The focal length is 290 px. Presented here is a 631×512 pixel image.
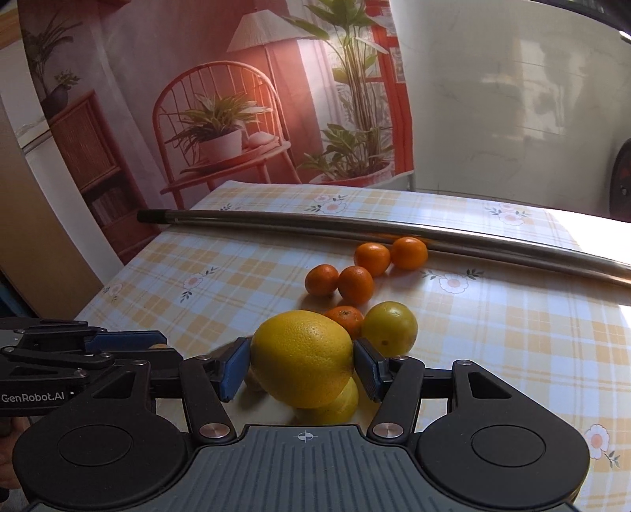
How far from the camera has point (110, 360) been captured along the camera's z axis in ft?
0.414

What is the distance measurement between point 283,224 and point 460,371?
0.344 metres

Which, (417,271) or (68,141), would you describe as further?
(68,141)

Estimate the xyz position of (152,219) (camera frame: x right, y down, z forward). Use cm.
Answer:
(-31.9, -12.0, 56.4)

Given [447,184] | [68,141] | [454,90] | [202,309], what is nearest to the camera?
[202,309]

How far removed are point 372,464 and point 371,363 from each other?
0.063 m

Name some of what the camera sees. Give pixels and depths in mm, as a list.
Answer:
- large yellow lemon (302,357): 127 mm

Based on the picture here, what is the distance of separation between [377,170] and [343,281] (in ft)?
2.999

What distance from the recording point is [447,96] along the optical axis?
974 mm

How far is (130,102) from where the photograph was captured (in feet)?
2.212

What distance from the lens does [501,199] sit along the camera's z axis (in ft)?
3.790

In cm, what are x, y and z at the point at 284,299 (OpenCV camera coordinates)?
(-1.9, 2.6, 31.6)

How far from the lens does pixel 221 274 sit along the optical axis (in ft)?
1.238

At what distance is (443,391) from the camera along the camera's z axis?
81 millimetres

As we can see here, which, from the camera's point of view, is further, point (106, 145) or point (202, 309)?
point (106, 145)

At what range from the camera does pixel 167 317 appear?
338mm

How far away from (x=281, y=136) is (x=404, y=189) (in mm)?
588

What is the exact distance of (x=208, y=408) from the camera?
6.3 centimetres
